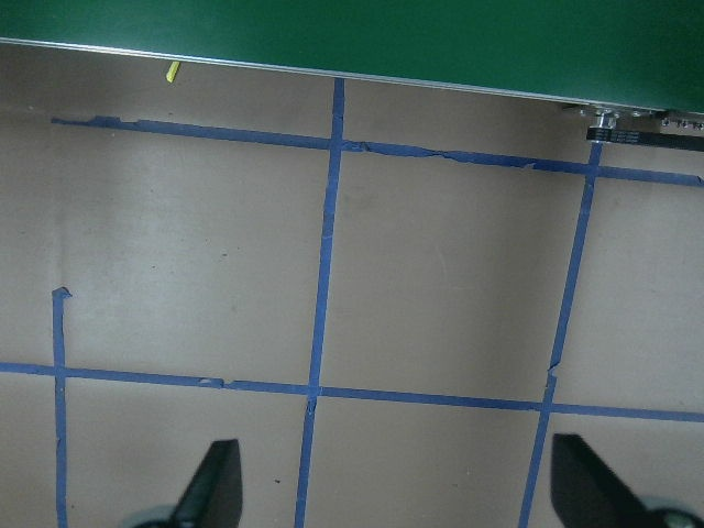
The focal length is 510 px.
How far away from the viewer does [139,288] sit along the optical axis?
48.2cm

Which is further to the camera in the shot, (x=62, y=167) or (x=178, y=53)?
(x=62, y=167)

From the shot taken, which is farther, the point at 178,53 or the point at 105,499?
the point at 105,499

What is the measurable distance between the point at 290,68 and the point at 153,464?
1.356 feet

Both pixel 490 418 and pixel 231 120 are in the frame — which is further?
pixel 490 418

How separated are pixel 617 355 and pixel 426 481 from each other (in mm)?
236

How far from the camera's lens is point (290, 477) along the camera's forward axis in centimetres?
53.2

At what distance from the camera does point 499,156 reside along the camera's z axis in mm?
469

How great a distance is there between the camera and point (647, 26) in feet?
1.259

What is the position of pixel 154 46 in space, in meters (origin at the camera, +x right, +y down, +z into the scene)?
(-0.146, -0.157, 0.368)

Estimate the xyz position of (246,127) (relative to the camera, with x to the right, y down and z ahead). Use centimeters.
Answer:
(-9.8, -12.2, 45.4)

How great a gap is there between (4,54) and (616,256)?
583 millimetres

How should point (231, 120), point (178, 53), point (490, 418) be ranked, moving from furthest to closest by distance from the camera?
1. point (490, 418)
2. point (231, 120)
3. point (178, 53)

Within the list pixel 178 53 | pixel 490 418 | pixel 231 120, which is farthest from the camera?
pixel 490 418

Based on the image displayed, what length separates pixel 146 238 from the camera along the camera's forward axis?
0.472m

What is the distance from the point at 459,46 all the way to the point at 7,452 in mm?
575

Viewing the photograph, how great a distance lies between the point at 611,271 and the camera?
0.497 metres

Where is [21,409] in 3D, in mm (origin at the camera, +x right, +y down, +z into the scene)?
(-334, 146, 505)

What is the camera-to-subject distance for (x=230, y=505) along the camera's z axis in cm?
13.4

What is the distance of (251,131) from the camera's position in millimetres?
455

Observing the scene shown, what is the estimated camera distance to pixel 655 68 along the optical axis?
0.388m

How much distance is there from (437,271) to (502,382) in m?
0.136

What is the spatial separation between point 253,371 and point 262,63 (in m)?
0.288
